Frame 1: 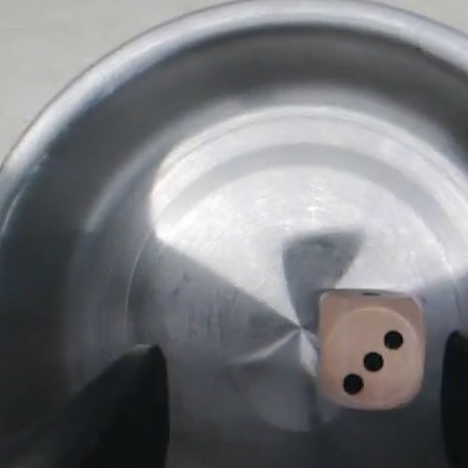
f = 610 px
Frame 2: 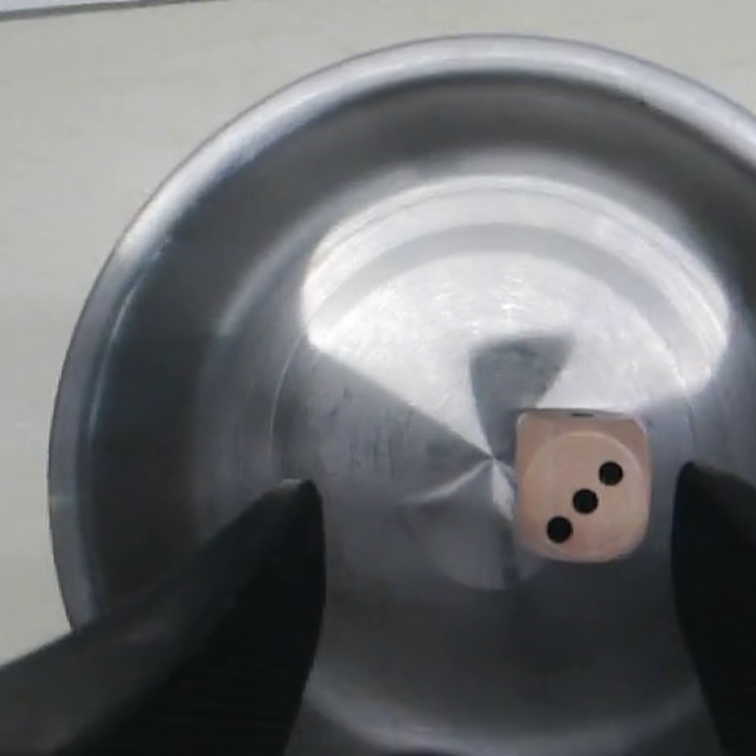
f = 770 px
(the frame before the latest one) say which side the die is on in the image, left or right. Right.
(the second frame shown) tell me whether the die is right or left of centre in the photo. Right.
